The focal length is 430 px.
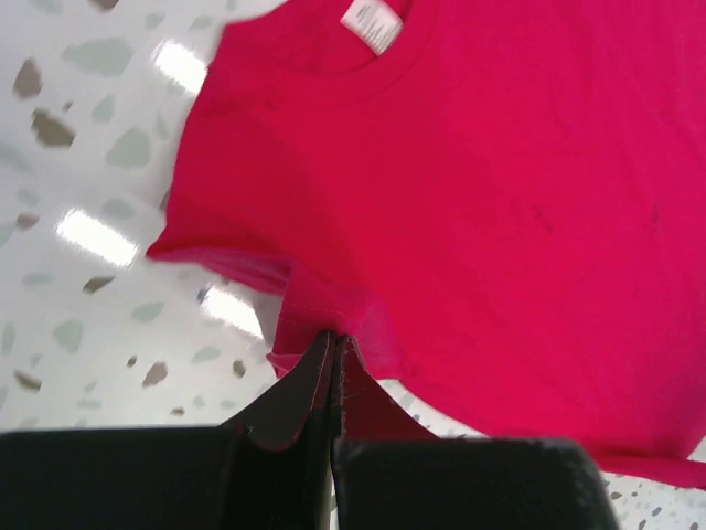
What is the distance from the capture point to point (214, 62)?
258 mm

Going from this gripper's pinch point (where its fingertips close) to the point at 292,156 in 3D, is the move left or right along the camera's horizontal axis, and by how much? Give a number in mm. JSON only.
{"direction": "left", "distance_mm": 37}

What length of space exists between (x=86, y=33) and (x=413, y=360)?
30.7 cm

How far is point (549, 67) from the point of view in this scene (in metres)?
0.331

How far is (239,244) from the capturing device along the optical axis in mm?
288

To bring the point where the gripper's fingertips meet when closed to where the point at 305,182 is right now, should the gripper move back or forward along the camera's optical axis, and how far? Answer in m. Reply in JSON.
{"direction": "forward", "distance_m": 0.144}

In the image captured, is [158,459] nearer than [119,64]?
Yes

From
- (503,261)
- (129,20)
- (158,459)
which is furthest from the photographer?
(503,261)

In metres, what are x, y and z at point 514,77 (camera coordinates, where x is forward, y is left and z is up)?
(0.323, -0.117, 0.144)

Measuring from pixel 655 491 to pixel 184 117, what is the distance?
0.653 m

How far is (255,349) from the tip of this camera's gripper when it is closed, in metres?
0.181

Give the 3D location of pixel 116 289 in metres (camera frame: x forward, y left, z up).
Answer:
(0.272, 0.155, -0.014)

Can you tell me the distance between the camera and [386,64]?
288mm

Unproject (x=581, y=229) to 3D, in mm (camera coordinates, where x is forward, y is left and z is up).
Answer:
(380, -197, 35)

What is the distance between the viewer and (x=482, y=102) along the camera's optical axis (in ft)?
1.043

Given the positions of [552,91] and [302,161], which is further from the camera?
[552,91]

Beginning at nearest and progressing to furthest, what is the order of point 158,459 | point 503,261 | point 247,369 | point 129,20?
point 158,459 → point 129,20 → point 247,369 → point 503,261

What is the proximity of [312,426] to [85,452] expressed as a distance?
0.155 feet

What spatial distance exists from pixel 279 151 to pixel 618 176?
0.299 meters

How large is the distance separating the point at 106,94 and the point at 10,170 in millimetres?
68

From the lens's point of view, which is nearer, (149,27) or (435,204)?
(149,27)

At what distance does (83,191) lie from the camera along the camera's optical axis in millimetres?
253

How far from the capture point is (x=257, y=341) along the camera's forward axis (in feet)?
1.021

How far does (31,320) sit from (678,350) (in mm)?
594

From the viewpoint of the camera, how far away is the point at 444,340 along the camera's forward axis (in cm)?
36.0

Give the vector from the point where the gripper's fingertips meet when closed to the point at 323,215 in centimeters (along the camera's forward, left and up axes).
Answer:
(15.4, 1.7, 6.1)

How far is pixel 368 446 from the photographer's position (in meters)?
0.033
